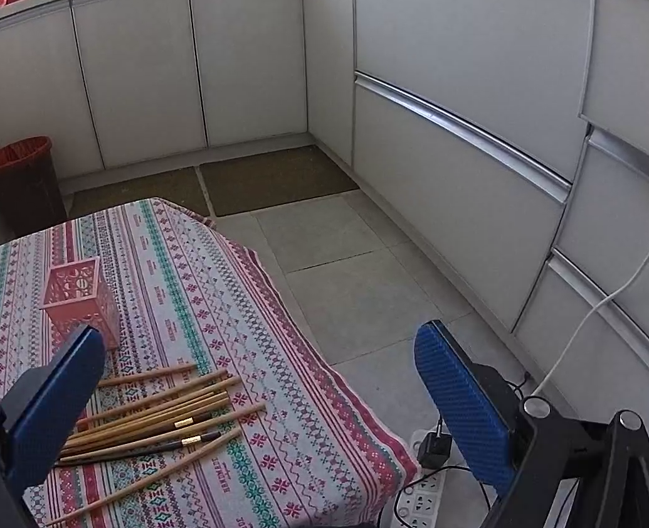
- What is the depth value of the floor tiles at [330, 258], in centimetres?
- Maybe 101.9 centimetres.
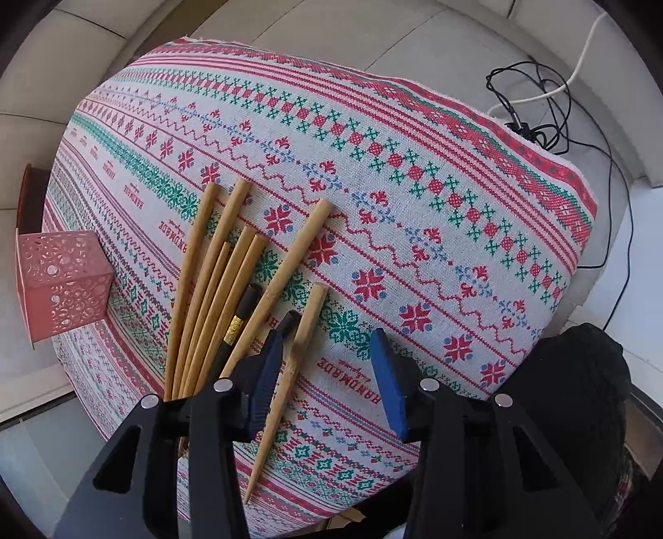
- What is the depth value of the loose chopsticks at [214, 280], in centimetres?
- Maybe 14.0 centimetres.
